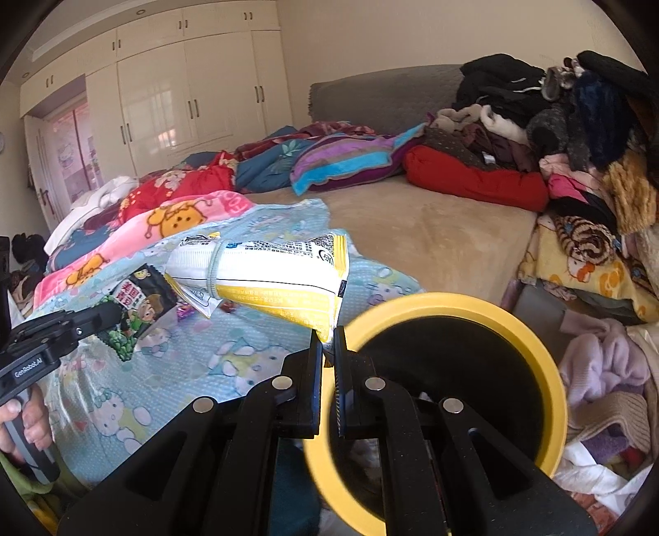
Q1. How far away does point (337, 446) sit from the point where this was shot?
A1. The camera is 185 millimetres from point (337, 446).

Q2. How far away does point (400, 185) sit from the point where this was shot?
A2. The camera is 822 millimetres from point (400, 185).

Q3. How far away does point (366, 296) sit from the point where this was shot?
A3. The camera is 363 millimetres from point (366, 296).

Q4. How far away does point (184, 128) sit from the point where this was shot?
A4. The camera is 2108 millimetres from point (184, 128).

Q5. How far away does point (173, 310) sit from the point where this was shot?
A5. The camera is 164 millimetres from point (173, 310).

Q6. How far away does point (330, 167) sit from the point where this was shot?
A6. The camera is 795 millimetres from point (330, 167).

